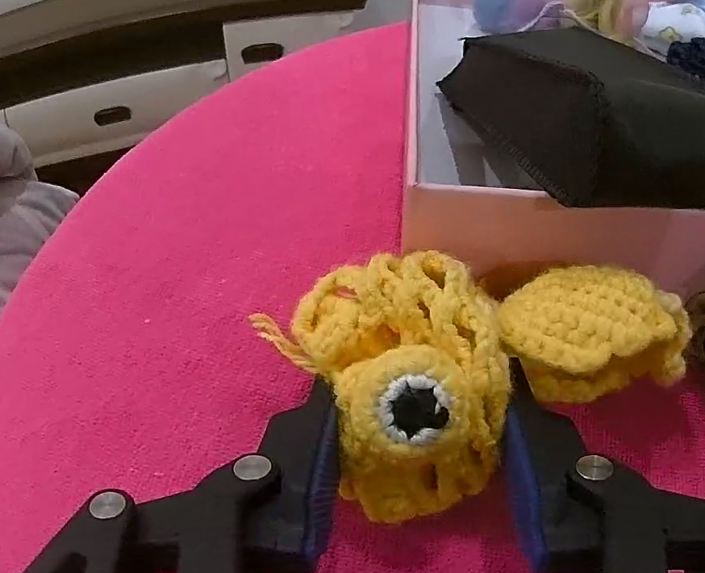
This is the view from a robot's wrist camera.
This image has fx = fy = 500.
nearer to lens (the table at [157, 246] / the yellow crochet toy at [415, 392]):
the yellow crochet toy
viewer distance to the surface at [214, 236]:
0.148 m
spatial distance the surface at [320, 323] to the yellow crochet toy at [415, 392]:
0.029 m
the surface at [421, 372] z-depth:
0.098 m
3D distance between the table at [157, 246] and the surface at [421, 372]:
0.092 m
farther-by the surface at [216, 132] vs the surface at [320, 323]:
0.066 m
